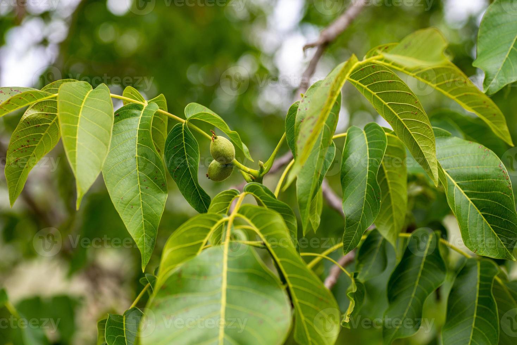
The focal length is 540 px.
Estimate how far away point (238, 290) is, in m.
0.343
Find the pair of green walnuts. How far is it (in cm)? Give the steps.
Location: (220, 158)
Edges: (218, 182), (222, 137)
Apparent size = sqrt((222 - 218)^2 + (182 - 137)^2) = 45 px
Actual size: about 4.2 cm
Distance from the camera = focal length * actual size / apparent size = 540 * 4.2 / 45 = 50.4 cm
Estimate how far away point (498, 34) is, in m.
0.502
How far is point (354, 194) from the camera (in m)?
0.465
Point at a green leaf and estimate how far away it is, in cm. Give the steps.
Location: (136, 176)
Edges: (129, 105), (144, 267)
Apparent size = sqrt((144 - 129)^2 + (267 - 105)^2) = 163 px
Actual size: about 13.4 cm
Distance from the camera = focal length * actual size / apparent size = 540 * 13.4 / 163 = 44.4 cm
